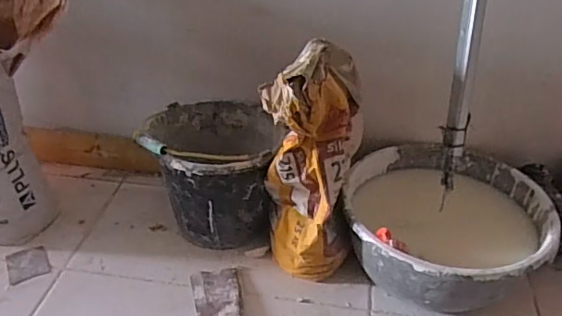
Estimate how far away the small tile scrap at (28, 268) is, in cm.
106.3
